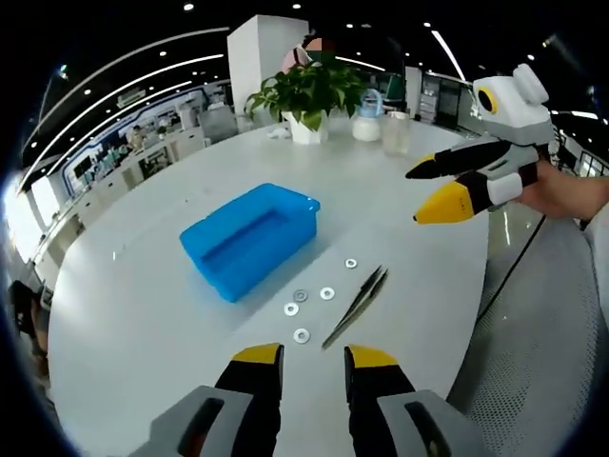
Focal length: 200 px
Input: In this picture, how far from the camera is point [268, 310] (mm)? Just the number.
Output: 212
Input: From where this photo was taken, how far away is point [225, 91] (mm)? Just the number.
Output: 3605
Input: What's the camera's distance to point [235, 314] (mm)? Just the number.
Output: 209
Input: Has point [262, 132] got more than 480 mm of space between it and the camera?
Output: Yep.
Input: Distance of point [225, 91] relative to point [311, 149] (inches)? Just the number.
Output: 206.9
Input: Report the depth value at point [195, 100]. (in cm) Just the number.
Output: 336.4
